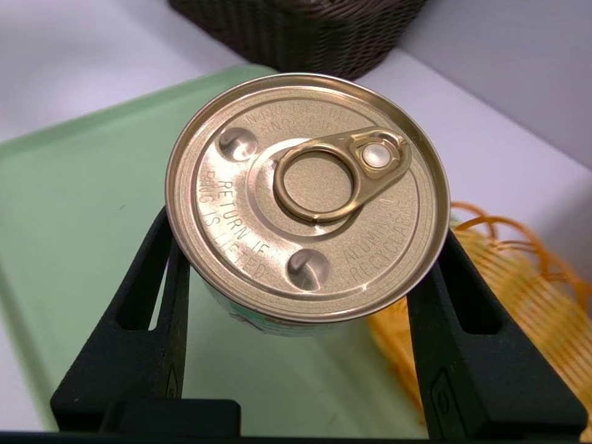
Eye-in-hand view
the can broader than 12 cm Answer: no
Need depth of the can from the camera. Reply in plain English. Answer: The camera is 9.5 cm from the can.
